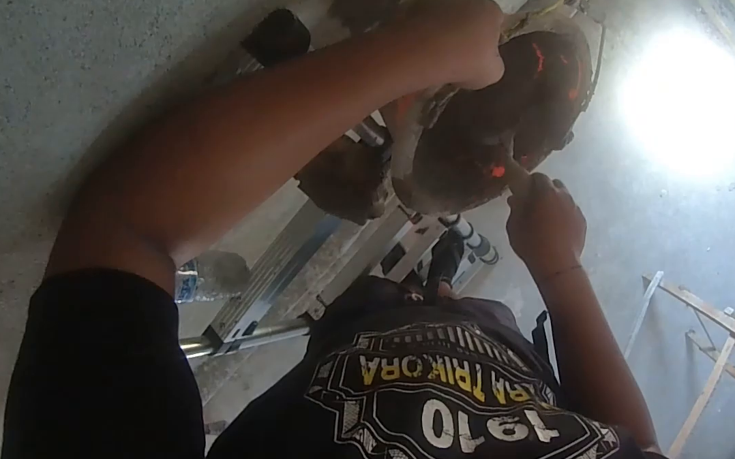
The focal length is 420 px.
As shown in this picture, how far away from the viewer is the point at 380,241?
0.851m

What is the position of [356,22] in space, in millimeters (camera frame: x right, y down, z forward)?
(-18, -228, 426)

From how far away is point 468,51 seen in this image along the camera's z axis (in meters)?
0.283

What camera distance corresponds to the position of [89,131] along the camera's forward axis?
20.8 centimetres

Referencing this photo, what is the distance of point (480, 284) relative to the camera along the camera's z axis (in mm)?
1928

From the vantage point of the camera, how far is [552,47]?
0.466 meters

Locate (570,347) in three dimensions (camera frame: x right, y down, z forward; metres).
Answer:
(0.205, 0.125, 0.386)

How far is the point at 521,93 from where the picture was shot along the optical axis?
20.44 inches

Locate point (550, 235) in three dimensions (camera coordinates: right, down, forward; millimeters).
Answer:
(195, 7, 422)

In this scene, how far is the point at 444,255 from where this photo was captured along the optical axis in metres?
1.256

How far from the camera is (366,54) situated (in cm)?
26.5

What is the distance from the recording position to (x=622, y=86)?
1.944 metres

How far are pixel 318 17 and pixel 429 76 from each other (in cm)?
15.9
